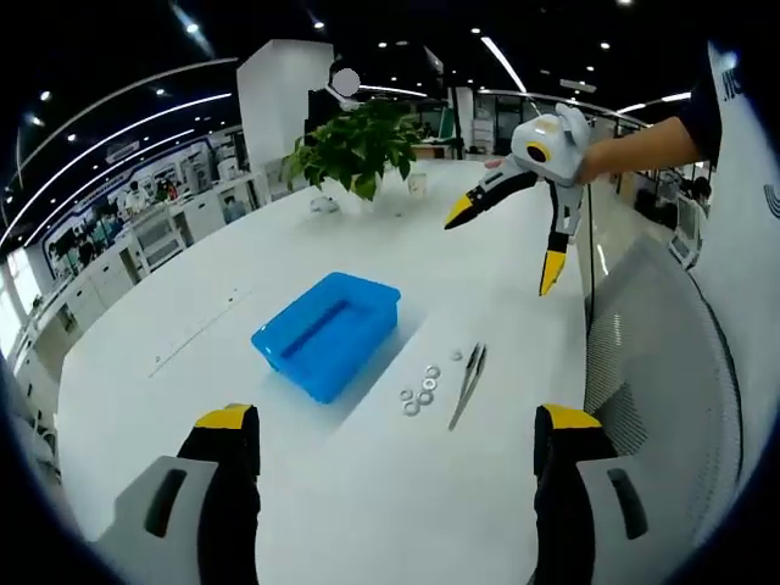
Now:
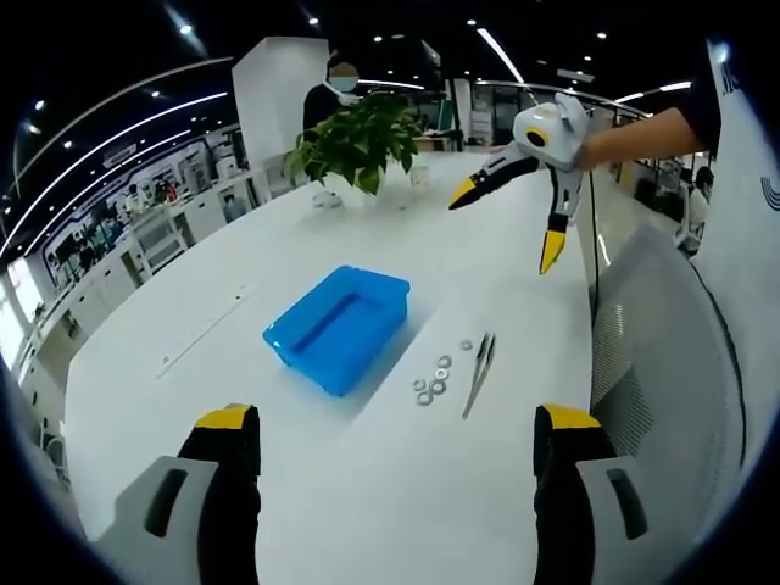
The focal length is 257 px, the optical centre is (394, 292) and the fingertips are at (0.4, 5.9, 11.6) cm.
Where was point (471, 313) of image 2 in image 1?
[462, 323]
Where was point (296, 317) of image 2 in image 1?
[286, 322]
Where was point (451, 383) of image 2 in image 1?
[439, 393]
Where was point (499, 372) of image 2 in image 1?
[489, 383]
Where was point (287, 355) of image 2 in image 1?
[275, 360]
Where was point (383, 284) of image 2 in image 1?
[374, 291]
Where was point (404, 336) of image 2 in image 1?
[393, 345]
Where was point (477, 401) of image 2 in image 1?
[465, 412]
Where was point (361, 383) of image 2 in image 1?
[347, 391]
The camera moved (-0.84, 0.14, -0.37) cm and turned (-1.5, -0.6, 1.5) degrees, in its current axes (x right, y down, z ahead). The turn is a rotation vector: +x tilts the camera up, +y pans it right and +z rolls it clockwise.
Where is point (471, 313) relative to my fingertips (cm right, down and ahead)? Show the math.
Same point in image 1: (462, 323)
Lens distortion: small
Corrected for the turn = (462, 323) rotated by (1.5, 0.6, -1.5) degrees = (465, 314)
Disparity in x = 465 - 471 = -6 px, too small to triangulate
Depth: about 34.6 cm
Right of the camera: about 10.7 cm
Down from the camera: about 3.0 cm
Offset = (right, down, depth) - fingertips = (10.7, 3.0, 34.6) - (0.4, 5.9, 11.6) = (10.3, -2.9, 23.0) cm
Would the fingertips close on that exact spot? no
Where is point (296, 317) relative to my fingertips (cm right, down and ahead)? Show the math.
Same point in image 1: (286, 322)
Lens distortion: small
Corrected for the turn = (286, 322) rotated by (1.5, 0.6, -1.5) degrees = (290, 318)
Disparity in x = 290 - 296 = -6 px, too small to triangulate
Depth: about 32.2 cm
Right of the camera: about -12.9 cm
Down from the camera: about 3.3 cm
Offset = (right, down, depth) - fingertips = (-12.9, 3.3, 32.2) - (0.4, 5.9, 11.6) = (-13.3, -2.6, 20.6) cm
Would the fingertips close on that exact spot? no
